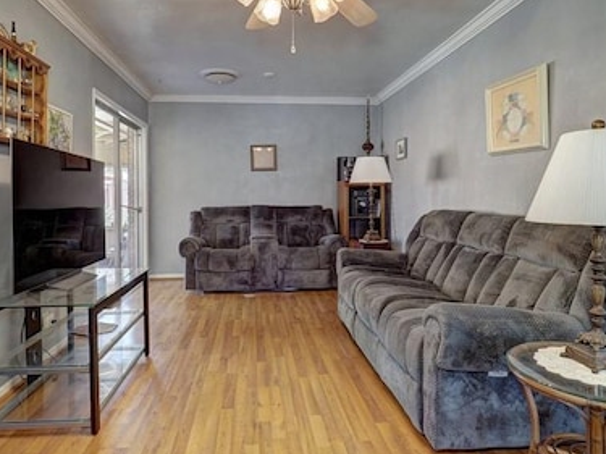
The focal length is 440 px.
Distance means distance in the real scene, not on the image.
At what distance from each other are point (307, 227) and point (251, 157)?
4.19ft

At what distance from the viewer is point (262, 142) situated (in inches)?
239

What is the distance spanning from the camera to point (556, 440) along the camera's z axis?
1.79m

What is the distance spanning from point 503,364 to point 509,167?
170cm

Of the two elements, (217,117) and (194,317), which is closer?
(194,317)

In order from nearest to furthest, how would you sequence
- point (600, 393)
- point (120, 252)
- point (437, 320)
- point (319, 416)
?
point (600, 393) → point (437, 320) → point (319, 416) → point (120, 252)

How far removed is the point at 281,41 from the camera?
3.82m

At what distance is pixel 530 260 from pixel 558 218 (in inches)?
46.6

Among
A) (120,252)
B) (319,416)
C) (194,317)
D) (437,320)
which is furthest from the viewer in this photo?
(120,252)

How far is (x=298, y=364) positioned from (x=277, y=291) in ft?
7.46

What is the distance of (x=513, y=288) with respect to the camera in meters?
2.52

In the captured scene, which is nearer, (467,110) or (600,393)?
(600,393)

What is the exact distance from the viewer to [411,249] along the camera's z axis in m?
4.00

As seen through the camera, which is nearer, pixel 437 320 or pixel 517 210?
pixel 437 320

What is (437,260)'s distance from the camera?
350 centimetres

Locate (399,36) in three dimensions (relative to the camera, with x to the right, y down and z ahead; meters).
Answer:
(0.82, -1.64, 3.75)

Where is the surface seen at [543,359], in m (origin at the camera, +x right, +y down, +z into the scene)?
(0.83, 0.45, 1.61)

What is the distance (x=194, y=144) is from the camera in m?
5.96

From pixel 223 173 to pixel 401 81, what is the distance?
261 cm

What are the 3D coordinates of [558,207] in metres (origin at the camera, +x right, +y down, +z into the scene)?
(0.83, -0.07, 1.50)

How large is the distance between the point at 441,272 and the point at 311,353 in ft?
3.70

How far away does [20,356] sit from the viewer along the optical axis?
2457mm

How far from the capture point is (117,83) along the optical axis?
4.39 m
